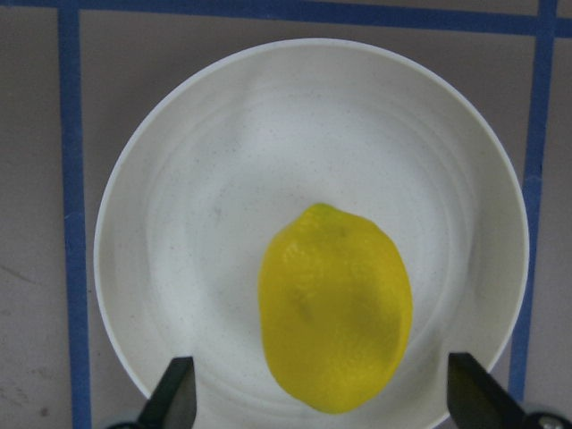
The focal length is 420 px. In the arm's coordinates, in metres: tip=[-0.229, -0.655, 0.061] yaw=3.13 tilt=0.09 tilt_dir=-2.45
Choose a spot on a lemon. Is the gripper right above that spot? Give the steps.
Lemon: at (335, 308)
Going straight down, the gripper lands at: (318, 364)
Offset right in the picture: about 0.006 m
Offset up in the picture: about 0.024 m
Picture right, in the arm's axes = (cos(yaw), sin(yaw)) = (cos(3.13), sin(3.13)) = (-1.000, 0.012)
Picture up, in the arm's axes = (-sin(yaw), cos(yaw)) = (-0.012, -1.000)
Move = offset right * picture right + offset up * picture up = 0.006 * (-1.000, 0.012) + 0.024 * (-0.012, -1.000) = (-0.006, -0.024) m
Target = tip + move = (-0.229, -0.655) + (-0.006, -0.024) = (-0.235, -0.679) m
Length of the move = sqrt((-0.006)^2 + (-0.024)^2) = 0.025 m
Lined up (within 0.02 m)? 0.025 >= 0.02, so no
